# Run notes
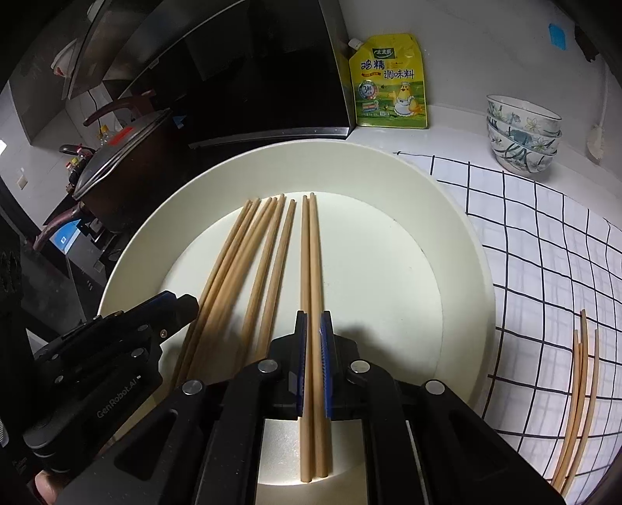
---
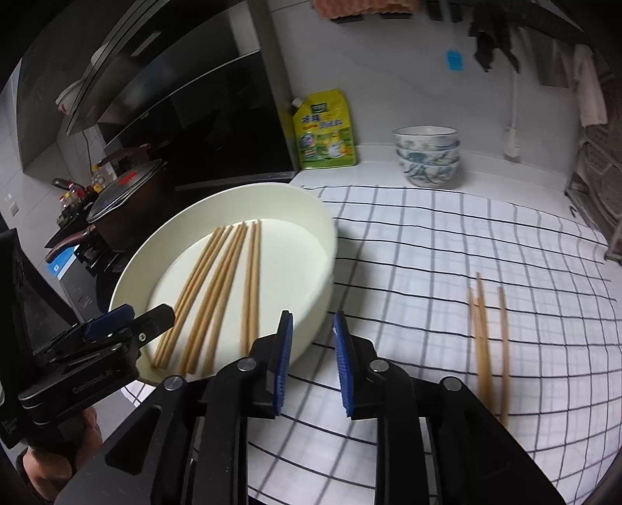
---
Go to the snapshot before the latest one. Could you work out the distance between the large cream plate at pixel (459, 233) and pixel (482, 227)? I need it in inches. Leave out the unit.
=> 4.8
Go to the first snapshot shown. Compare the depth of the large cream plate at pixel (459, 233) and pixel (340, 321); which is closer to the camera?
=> large cream plate at pixel (459, 233)
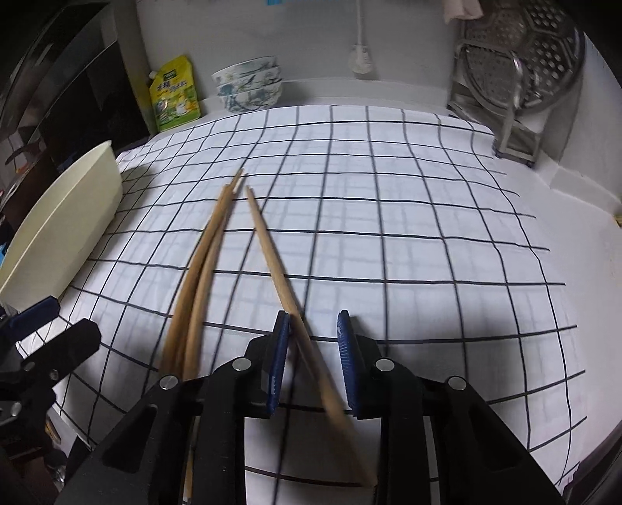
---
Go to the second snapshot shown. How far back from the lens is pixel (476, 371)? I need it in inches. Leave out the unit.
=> 6.6
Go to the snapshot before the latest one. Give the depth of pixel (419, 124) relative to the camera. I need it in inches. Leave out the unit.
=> 15.5
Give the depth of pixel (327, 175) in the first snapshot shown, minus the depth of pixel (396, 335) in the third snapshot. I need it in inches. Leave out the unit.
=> 3.8
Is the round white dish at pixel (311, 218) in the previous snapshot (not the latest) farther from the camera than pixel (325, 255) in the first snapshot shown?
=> yes
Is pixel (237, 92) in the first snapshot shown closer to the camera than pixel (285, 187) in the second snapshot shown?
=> no
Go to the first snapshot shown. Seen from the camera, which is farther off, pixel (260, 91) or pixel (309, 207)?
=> pixel (260, 91)
